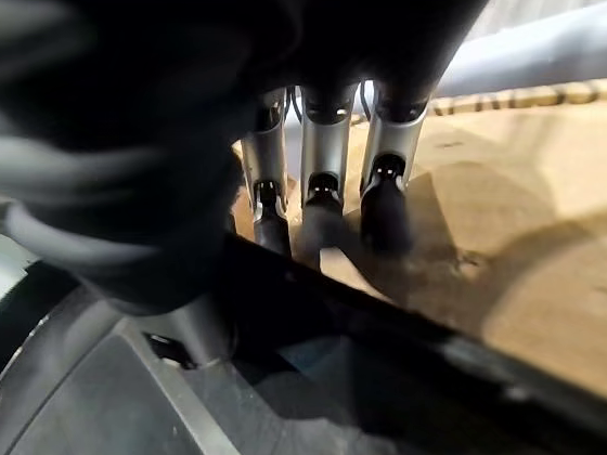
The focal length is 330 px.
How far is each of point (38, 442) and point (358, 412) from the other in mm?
137

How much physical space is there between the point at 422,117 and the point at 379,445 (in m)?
0.088

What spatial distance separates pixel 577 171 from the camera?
11.1cm

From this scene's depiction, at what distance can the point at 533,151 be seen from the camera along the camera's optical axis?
0.126 meters

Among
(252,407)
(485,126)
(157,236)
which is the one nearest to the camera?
(157,236)

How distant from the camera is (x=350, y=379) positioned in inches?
2.74

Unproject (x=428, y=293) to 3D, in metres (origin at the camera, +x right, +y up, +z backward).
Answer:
(0.039, -0.020, -0.101)

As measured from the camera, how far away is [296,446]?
0.072 metres

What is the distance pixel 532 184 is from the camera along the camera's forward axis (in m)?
0.115

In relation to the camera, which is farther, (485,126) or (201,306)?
(485,126)

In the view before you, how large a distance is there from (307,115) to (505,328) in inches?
3.36

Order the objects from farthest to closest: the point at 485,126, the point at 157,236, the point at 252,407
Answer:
the point at 485,126 > the point at 252,407 > the point at 157,236

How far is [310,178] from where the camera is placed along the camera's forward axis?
0.124 m

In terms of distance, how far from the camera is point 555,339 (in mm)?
78

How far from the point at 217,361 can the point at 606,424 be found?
78 millimetres

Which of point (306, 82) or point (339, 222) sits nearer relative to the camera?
point (306, 82)

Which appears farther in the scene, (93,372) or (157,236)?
(93,372)

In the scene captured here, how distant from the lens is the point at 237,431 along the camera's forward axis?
0.081m

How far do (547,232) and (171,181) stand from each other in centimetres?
10.6

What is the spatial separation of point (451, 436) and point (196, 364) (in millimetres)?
60

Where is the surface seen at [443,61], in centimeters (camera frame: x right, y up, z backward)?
(2.9, 3.4, -7.0)

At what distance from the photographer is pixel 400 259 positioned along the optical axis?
11.3cm

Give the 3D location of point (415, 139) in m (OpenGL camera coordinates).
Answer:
(0.036, 0.028, -0.108)
